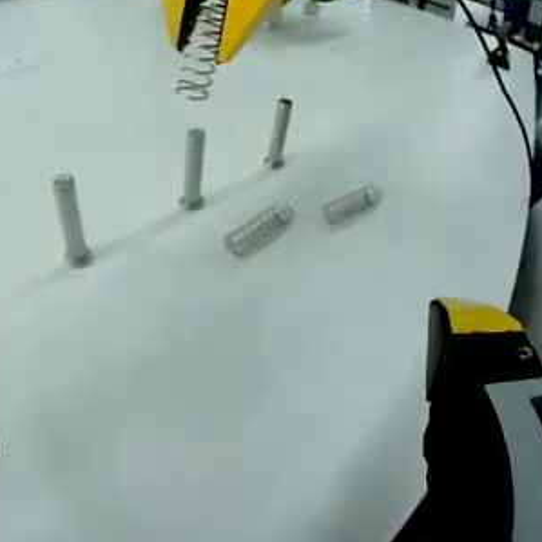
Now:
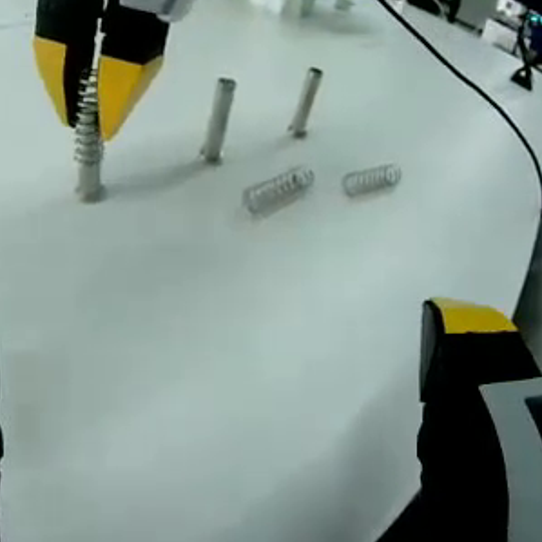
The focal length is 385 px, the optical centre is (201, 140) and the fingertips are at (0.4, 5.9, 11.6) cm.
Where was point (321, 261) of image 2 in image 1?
[308, 297]
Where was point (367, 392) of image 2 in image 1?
[365, 421]
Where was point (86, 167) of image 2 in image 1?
[70, 232]
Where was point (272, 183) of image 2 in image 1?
[253, 226]
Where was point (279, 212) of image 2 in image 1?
[262, 251]
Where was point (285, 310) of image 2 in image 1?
[276, 351]
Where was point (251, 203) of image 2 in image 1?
[233, 247]
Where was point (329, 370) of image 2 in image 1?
[325, 405]
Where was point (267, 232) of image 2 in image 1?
[251, 273]
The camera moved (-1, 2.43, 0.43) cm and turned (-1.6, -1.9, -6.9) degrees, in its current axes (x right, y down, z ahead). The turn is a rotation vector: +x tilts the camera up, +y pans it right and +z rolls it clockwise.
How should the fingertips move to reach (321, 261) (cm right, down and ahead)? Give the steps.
Match in image 1: (308, 297)
Lens distortion: too large to triangulate
Depth by eye: about 19.7 cm
Right of the camera: about 6.6 cm
Down from the camera: about 6.7 cm
Offset = (right, down, depth) - fingertips = (6.6, 6.7, 19.7) - (0.4, 5.9, 11.6) = (6.2, 0.8, 8.1) cm
Between the fingers? no
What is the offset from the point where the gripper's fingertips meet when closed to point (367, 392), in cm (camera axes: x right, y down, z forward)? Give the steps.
Match in image 1: (365, 421)
Lens distortion: too large to triangulate
Depth by eye: about 13.1 cm
Right of the camera: about 7.3 cm
Down from the camera: about 11.1 cm
Offset = (right, down, depth) - fingertips = (7.3, 11.1, 13.1) - (0.4, 5.9, 11.6) = (6.9, 5.2, 1.5) cm
Between the fingers? no
